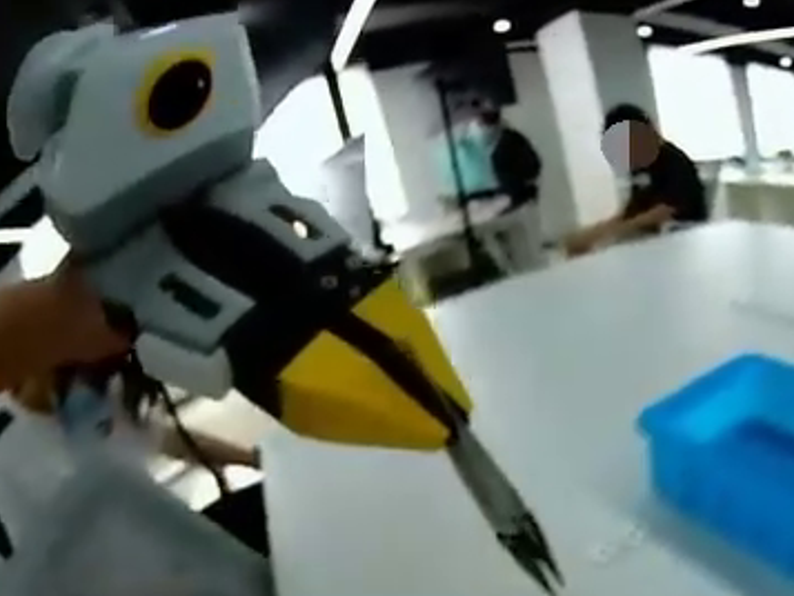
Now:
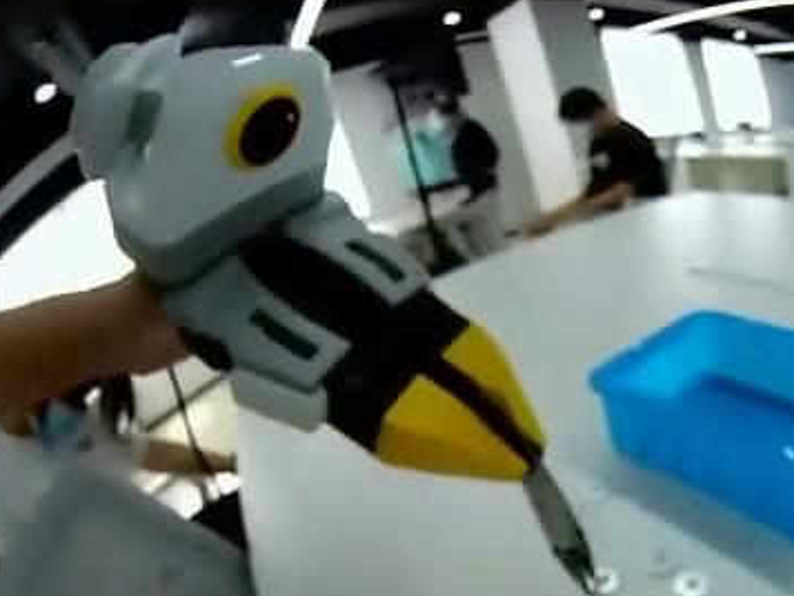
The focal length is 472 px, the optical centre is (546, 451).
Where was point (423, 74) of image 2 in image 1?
[470, 80]
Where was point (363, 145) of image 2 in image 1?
[405, 148]
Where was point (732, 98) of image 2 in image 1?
[775, 125]
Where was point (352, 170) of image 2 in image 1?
[393, 172]
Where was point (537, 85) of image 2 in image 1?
[582, 99]
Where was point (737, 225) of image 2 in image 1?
[773, 258]
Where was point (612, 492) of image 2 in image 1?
[650, 539]
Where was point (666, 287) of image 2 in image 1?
[701, 320]
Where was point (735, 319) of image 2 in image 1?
[783, 366]
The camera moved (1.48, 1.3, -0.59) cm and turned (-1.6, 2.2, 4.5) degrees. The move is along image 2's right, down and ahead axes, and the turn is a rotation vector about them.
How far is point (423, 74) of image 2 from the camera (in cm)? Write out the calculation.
In image 1: (470, 80)
Lens distortion: too large to triangulate
Estimated depth: about 132.4 cm
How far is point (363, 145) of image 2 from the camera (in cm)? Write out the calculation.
In image 1: (405, 148)
Lens distortion: too large to triangulate
Estimated depth: about 287.6 cm
